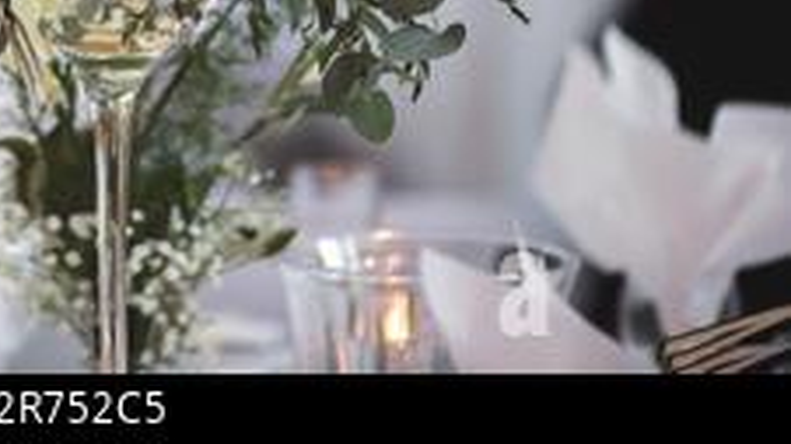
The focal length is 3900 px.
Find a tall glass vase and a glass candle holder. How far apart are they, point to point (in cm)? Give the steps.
Tall glass vase: pixel (113, 92), depth ≈ 172.1 cm
Glass candle holder: pixel (390, 298), depth ≈ 186.3 cm
Offset across the image ≈ 17.3 cm
Depth offset = 186.3 - 172.1 = 14.2 cm
Distance = √(offset across the image² + depth offset²) = √(17.3² + 14.2²) = 22.4 cm
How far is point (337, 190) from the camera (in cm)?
229.0
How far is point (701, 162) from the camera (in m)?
2.097
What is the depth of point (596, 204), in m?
2.162
